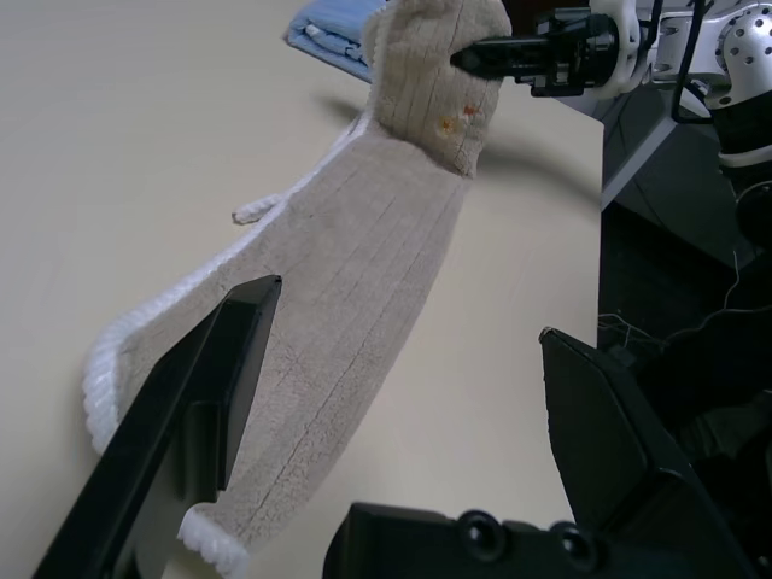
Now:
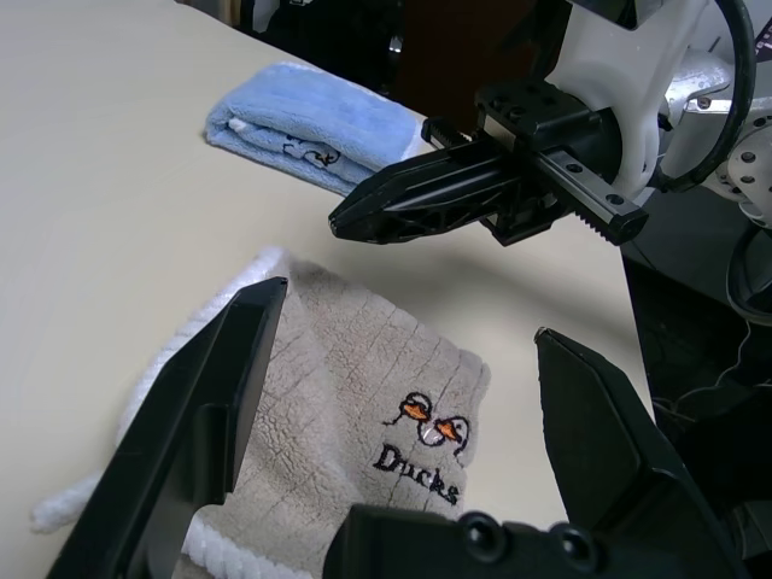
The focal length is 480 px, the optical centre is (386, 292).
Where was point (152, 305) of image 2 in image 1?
[270, 133]
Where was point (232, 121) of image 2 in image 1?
[308, 27]
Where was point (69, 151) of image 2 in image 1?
[201, 40]
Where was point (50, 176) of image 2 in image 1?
[193, 54]
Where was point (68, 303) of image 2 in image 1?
[222, 124]
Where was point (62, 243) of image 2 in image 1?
[211, 92]
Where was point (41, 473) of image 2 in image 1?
[227, 197]
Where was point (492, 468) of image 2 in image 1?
[478, 245]
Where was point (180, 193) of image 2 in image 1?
[276, 74]
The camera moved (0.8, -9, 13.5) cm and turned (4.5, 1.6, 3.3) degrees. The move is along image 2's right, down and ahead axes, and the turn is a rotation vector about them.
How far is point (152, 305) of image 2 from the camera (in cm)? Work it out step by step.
Match in image 1: (270, 133)
Lens distortion: small
With the camera's turn undone = (270, 133) rotated by (-4.5, -1.6, -3.3) degrees = (251, 180)
Shift in y = 180 - 305 = -125 px
Pixels from centre = 180 - 292 = -112 px
Depth = (focal length * move down - pixels from centre * move ahead) / shift = (480 * (-9) - (-112) * 13.5) / (-125) = (-4320 - (-1512)) / (-125) = -2808 / (-125) = 22.5 cm
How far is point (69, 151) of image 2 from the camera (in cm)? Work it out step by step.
Match in image 1: (201, 40)
Lens distortion: small
With the camera's turn undone = (201, 40) rotated by (-4.5, -1.6, -3.3) degrees = (180, 95)
Shift in x = 180 - 69 = 111 px
Pixels from centre = 180 - 386 = -206 px
Depth = (focal length * move right - pixels from centre * move ahead) / shift = (480 * 0.8 - (-206) * 13.5) / 111 = (384 - (-2781)) / 111 = 3165 / 111 = 28.5 cm
